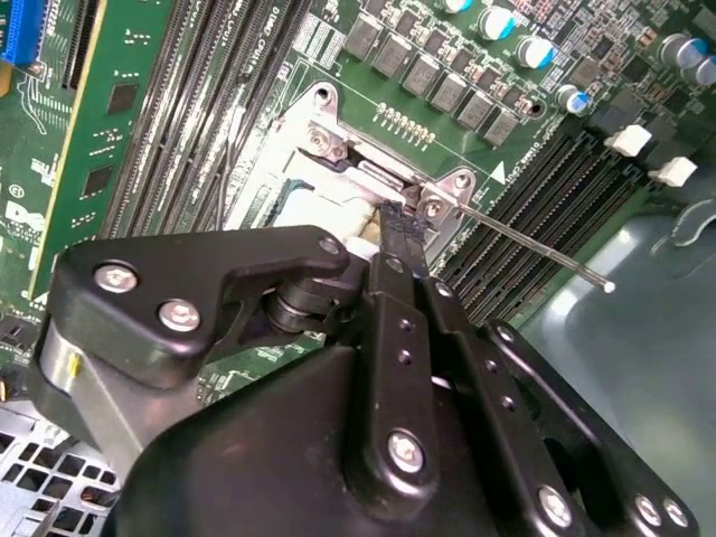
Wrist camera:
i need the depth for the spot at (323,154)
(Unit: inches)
5.8 in
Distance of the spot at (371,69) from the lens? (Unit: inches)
5.4 in
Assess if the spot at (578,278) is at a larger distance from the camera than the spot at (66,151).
yes
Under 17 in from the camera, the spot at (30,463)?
yes
